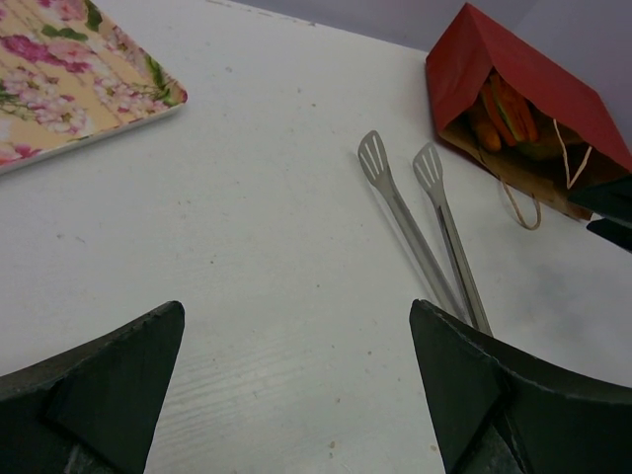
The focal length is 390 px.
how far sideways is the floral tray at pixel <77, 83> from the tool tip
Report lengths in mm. Left by 202 millimeters
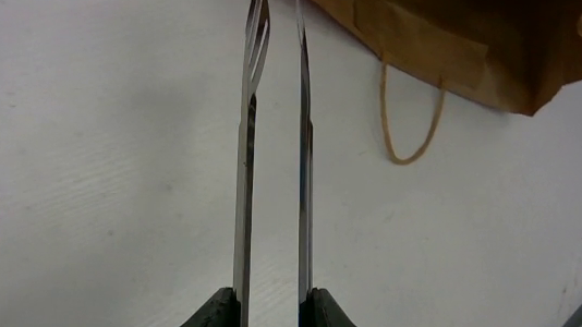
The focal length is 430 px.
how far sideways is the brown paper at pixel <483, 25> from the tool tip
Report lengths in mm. Right by 189 millimeters
